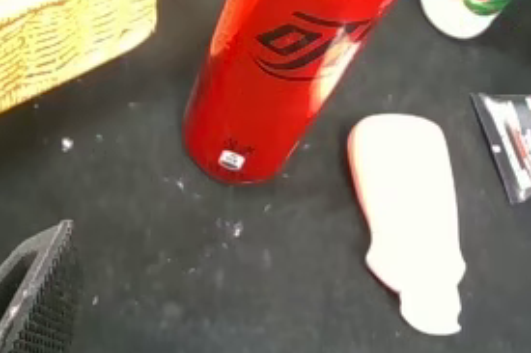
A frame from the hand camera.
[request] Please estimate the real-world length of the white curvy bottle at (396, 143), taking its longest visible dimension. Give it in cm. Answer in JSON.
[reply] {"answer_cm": 12}
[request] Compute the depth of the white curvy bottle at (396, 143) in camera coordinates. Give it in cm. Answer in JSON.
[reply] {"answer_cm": 32}
